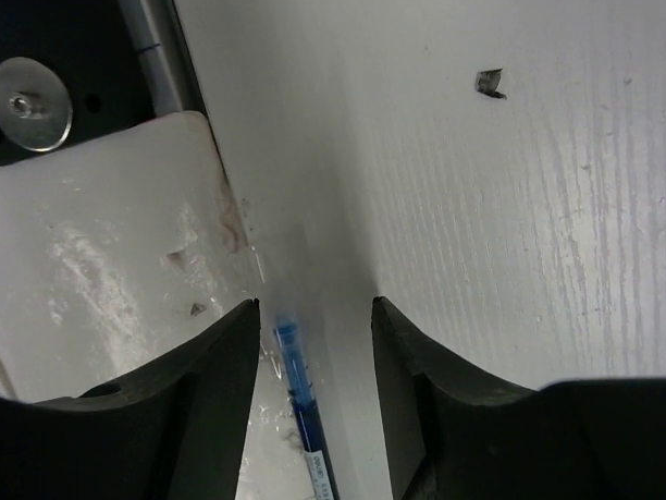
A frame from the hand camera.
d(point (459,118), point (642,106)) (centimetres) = 5
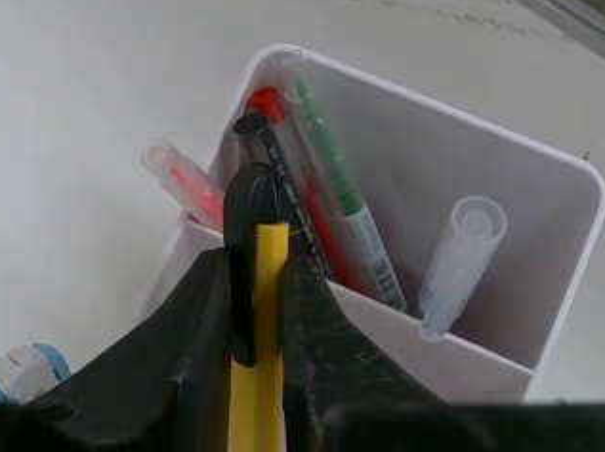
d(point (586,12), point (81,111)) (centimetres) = 29
